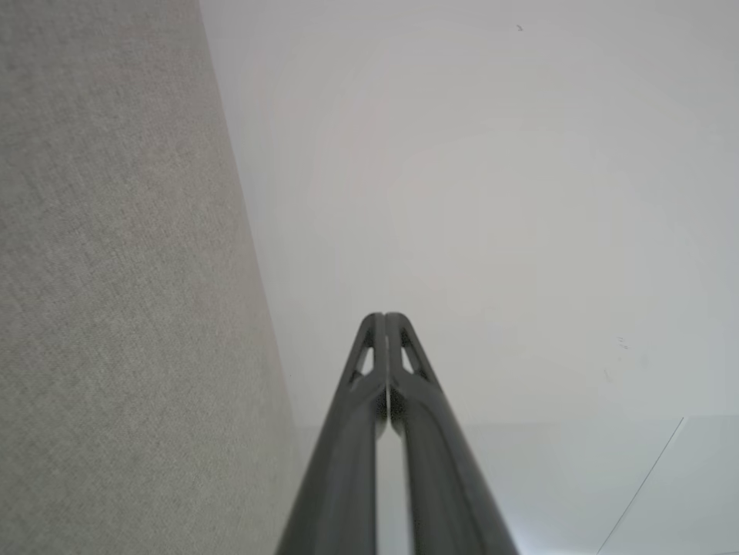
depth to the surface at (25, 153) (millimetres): 155
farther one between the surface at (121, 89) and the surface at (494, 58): surface at (494, 58)
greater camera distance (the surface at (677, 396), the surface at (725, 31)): surface at (677, 396)
